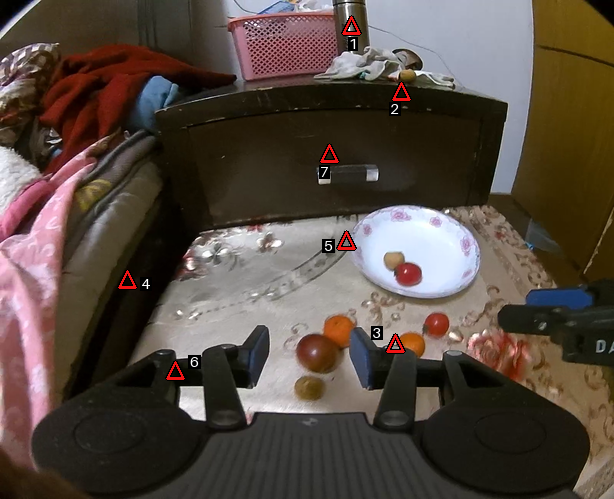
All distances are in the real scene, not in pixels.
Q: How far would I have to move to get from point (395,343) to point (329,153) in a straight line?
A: Looks like 27.1 centimeters.
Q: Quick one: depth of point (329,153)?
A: Approximately 38.7 centimeters.
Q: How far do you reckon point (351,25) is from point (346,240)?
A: Best guess: 41.3 centimeters.
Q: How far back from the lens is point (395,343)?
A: Estimated at 29.6 centimeters.
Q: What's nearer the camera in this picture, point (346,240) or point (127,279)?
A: Point (127,279), it seems.
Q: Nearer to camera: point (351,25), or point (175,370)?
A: The closer one is point (175,370).
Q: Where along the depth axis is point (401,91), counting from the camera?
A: The camera is 32.3 centimeters from point (401,91).
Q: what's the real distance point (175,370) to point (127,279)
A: I'd say 29.1 centimeters.
